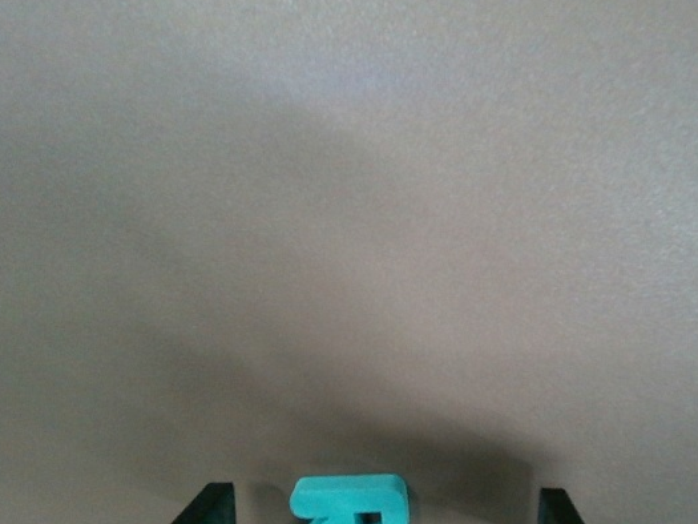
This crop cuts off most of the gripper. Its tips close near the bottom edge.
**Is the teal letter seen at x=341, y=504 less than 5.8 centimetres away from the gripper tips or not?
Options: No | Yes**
Yes

